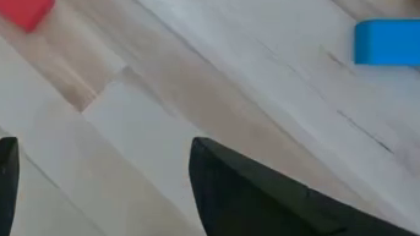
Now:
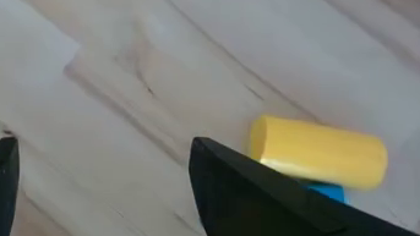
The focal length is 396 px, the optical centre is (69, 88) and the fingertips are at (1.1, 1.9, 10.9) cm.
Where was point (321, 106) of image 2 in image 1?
out of view
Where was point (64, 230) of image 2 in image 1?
[209, 66]
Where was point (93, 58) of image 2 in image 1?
out of view
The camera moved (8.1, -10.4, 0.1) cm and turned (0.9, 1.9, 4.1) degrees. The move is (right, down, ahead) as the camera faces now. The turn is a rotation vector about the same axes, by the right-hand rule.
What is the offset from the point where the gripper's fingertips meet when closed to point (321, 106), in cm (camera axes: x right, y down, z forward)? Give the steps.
Same point in image 1: out of view, so can't triangulate
Estimated depth ≈ 23.1 cm
Right of the camera = (x − centre x) × depth / focal length = (321 − 69) × 23.1 / 396 = 14.7 cm
Down from the camera = (y − centre y) × depth / focal length = (106 − 88) × 23.1 / 396 = 1.1 cm
Offset = (right, down, depth) − fingertips = (14.7, 1.1, 23.1) − (1.1, 1.9, 10.9) = (13.6, -0.8, 12.2) cm
Is that point where the fingertips would close? no
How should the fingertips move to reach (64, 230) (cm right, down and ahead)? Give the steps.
Same point in image 1: (209, 66)
Lens distortion: small
Without the rotation = (209, 66) rotated by (-0.9, -1.9, -4.1) degrees = (193, 63)
Parallax in y = 63 − 230 = -167 px
Pixels from centre = 63 − 88 = -25 px
Depth = (focal length × move down − pixels from centre × move ahead) / parallax = (396 × (-10.4) − (-25) × 0.1) / (-167) = (-4118.4 − (-2.5)) / (-167) = -4115.9 / (-167) = 24.6 cm
Right of the camera = (x − centre x) × depth / focal length = (64 − 69) × 24.6 / 396 = -0.3 cm
Down from the camera = (y − centre y) × depth / focal length = (230 − 88) × 24.6 / 396 = 8.8 cm
Offset = (right, down, depth) − fingertips = (-0.3, 8.8, 24.6) − (1.1, 1.9, 10.9) = (-1.4, 6.9, 13.7) cm
Is that point where the fingertips would close? no
